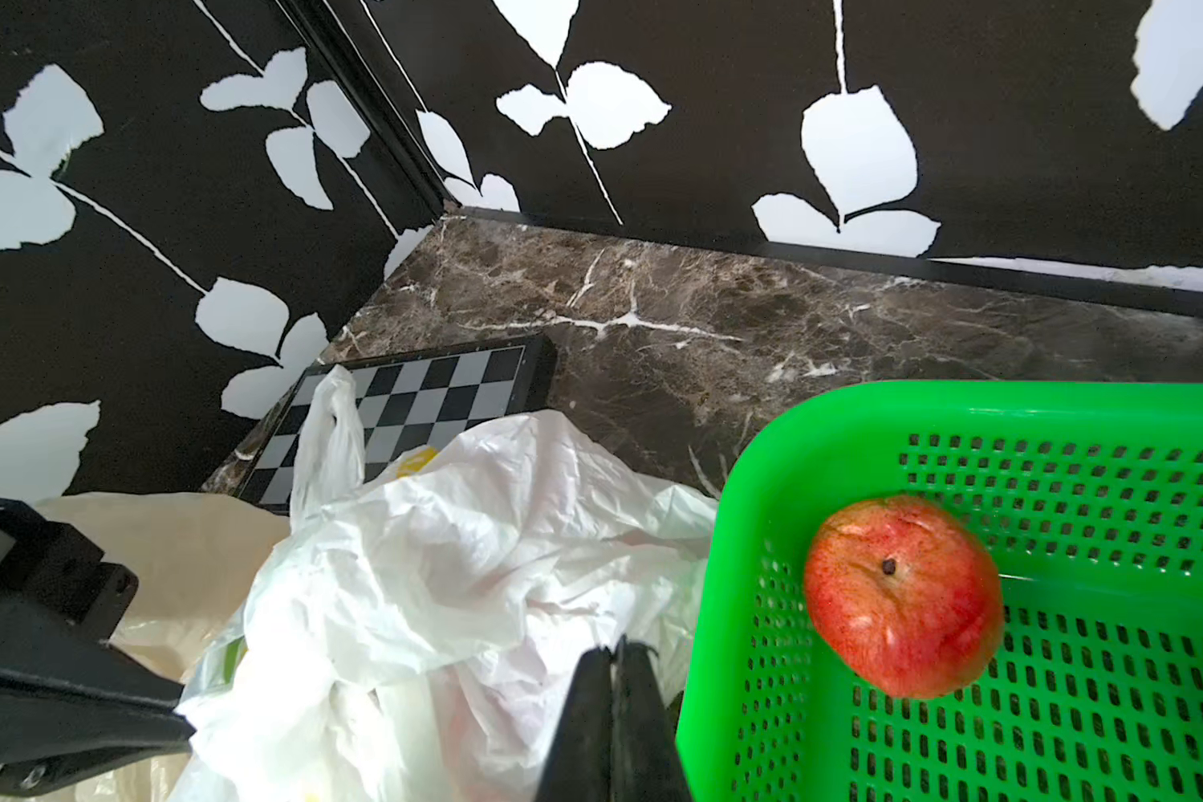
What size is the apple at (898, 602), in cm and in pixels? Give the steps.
True span ≈ 6.8 cm
Endpoints: (840, 657), (971, 535)
Apparent span = √((971 − 840)² + (657 − 535)²) = 179 px
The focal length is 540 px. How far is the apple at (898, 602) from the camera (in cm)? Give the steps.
Distance = focal length × true span / apparent span = 540 × 6.8 / 179 = 20.5 cm
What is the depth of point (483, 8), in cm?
46.0
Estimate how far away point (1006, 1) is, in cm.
27.1
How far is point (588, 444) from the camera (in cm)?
25.2
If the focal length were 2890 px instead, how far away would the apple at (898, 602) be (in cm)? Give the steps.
Distance = focal length × true span / apparent span = 2890 × 6.8 / 179 = 109.8 cm
